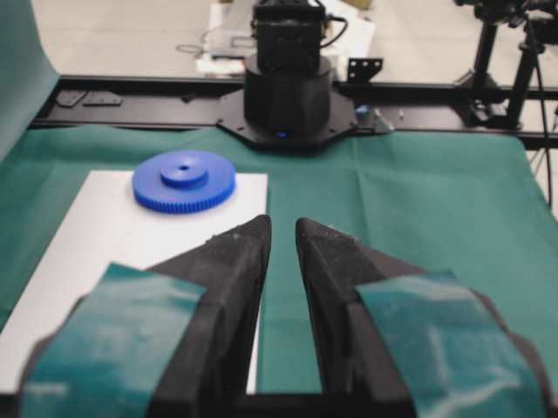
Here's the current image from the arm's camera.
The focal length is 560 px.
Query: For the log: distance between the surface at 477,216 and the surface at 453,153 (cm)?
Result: Approximately 12 cm.
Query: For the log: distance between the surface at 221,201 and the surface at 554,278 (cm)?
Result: Approximately 33 cm.
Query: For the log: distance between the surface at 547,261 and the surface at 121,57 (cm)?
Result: Approximately 203 cm.
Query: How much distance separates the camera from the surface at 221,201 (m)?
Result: The depth is 0.58 m.
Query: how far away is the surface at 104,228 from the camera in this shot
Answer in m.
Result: The depth is 0.55 m.
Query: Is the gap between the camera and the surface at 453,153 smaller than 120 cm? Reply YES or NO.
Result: YES.
